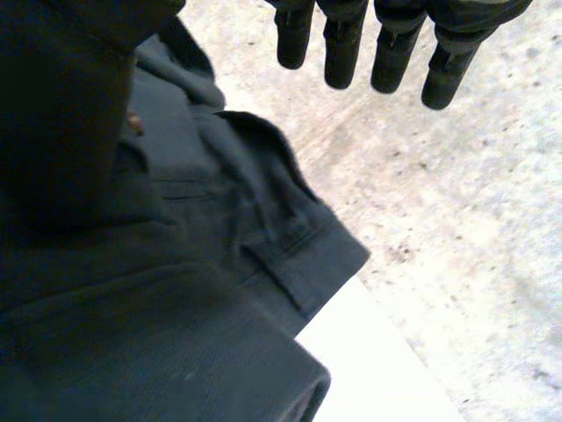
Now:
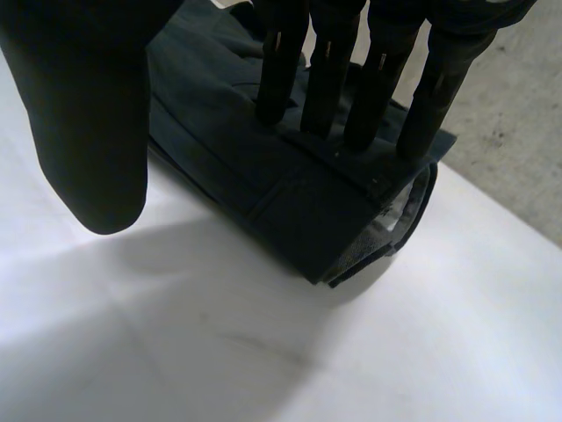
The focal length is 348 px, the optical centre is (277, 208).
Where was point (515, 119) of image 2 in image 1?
[423, 238]
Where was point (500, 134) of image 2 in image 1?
[406, 250]
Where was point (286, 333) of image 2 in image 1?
out of view
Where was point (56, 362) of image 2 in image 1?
out of view
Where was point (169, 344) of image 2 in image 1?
out of view
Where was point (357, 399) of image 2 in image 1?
out of view
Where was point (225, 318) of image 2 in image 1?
out of view
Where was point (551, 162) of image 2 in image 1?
[446, 293]
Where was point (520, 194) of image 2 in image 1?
[411, 318]
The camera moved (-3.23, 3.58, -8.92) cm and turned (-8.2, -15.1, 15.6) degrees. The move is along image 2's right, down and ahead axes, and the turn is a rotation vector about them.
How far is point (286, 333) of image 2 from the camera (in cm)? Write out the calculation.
Same point in image 1: out of view, so can't triangulate
Estimated depth ≈ 21.3 cm
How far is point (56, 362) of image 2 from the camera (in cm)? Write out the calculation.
Same point in image 1: out of view, so can't triangulate
Estimated depth ≈ 15.8 cm
